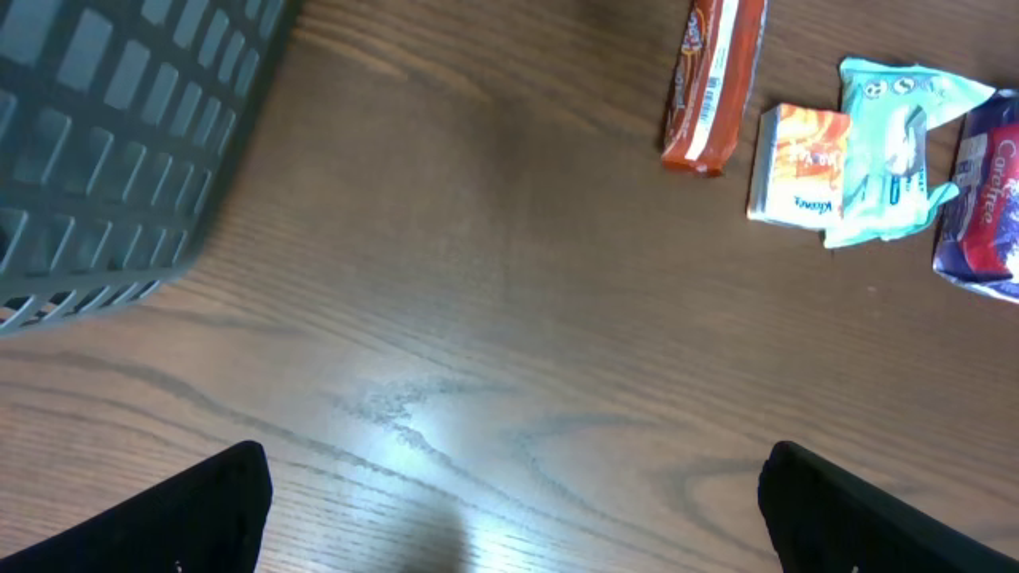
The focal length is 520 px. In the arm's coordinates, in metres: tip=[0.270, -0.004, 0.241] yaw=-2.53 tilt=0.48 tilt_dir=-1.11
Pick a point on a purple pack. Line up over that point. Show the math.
Purple pack: at (978, 245)
Going straight down, the gripper lands at: (484, 344)
Offset right in the image ≈ 0.312 m
Offset up in the image ≈ 0.066 m
Image right, in the arm's axes = (cos(yaw), sin(yaw)) = (cos(-2.53), sin(-2.53)) = (-0.819, -0.574)
Image up, in the arm's axes = (-sin(yaw), cos(yaw)) = (0.574, -0.819)
Move = offset right × image right + offset up × image up = 0.312 × (-0.819, -0.574) + 0.066 × (0.574, -0.819) = (-0.218, -0.233) m
Target = tip + move = (0.270, -0.004) + (-0.218, -0.233) = (0.052, -0.237) m
Distance to move = √((-0.218)² + (-0.233)²) = 0.319 m
Already lined up (within 0.02 m)? 0.319 ≥ 0.02, so no
